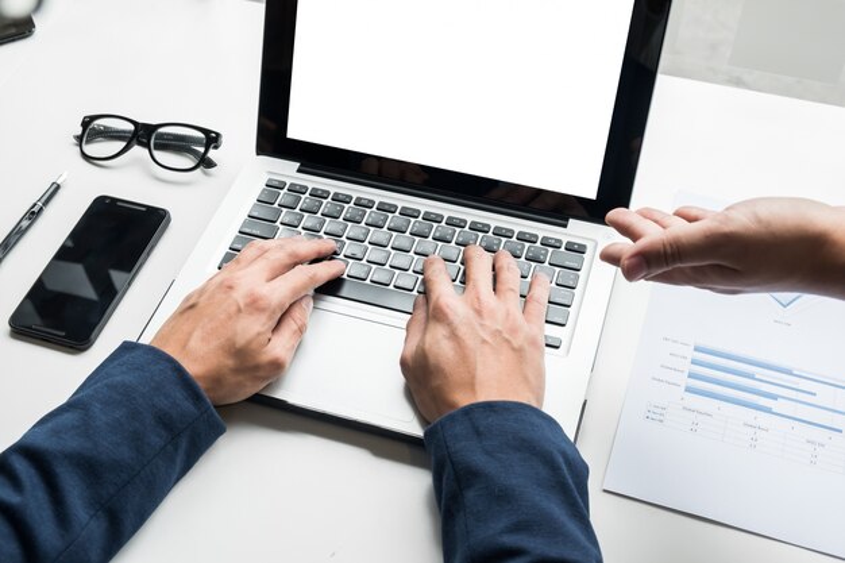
Give the depth of the laptop hinge at (432,196) relative to the camera.

116.2 centimeters.

Can you estimate how far the laptop keyboard at (405,246) is from the keyboard key at (370,293)?

5.3 centimeters.

Tell me if the smartphone at (89,273) is nearer to the camera than 190 centimeters. Answer yes or no.

Yes.

What depth does the camera see the laptop keyboard at (405,246) at?

112.4 centimeters.

Tell me the distance from the viewpoint to the eyeglasses at (149,137).

125.3 centimeters.

Need to know the nearer one: point (161,81) or the keyboard key at (370,293).

The keyboard key at (370,293).

Tell me if point (520,332) is nearer to the camera than 200 centimeters. Answer yes or no.

Yes.

